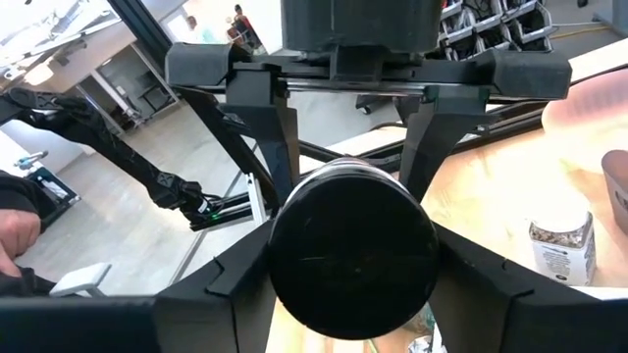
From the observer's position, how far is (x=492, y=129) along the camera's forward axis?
0.538 m

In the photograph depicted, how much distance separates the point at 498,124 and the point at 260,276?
1.906 ft

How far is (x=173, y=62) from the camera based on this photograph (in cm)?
14.2

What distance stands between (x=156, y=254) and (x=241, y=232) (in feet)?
3.074

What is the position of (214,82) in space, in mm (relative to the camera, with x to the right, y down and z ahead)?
(-46, -44, 144)

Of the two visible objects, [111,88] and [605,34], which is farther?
[111,88]

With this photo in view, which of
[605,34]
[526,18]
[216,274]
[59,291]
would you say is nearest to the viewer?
[216,274]

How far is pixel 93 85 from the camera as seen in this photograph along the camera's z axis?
4.680 m

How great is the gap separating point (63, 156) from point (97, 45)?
174.1 centimetres

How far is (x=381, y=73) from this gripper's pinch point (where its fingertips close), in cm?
7.8

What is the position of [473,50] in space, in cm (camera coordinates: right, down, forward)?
(94.8, -76.9, 188.1)

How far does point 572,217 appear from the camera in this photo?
0.269 meters

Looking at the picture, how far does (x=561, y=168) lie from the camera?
43.5 cm

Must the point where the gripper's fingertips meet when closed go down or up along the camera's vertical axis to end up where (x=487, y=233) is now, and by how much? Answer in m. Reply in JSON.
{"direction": "down", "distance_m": 0.055}

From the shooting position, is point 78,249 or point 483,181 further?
point 78,249

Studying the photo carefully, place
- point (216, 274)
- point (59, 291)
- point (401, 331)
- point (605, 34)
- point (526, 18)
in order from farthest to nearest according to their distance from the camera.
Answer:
point (605, 34), point (526, 18), point (59, 291), point (401, 331), point (216, 274)

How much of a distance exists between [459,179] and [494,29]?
1748 mm

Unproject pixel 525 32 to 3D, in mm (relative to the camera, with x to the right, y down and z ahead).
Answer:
(1198, -833, 1783)

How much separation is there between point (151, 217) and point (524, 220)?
3510mm

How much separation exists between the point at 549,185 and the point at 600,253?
11.5 cm

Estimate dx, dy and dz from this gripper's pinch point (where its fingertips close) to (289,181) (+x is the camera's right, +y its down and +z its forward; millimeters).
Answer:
(-24, -17, 59)

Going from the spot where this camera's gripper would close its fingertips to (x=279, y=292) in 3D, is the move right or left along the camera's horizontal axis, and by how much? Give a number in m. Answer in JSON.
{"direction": "left", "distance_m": 0.020}

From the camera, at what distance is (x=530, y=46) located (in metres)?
1.810

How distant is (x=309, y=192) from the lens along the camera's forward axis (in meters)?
0.080

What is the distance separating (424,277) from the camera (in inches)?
3.22

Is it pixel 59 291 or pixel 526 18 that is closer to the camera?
pixel 59 291

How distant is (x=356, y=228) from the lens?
0.265 feet
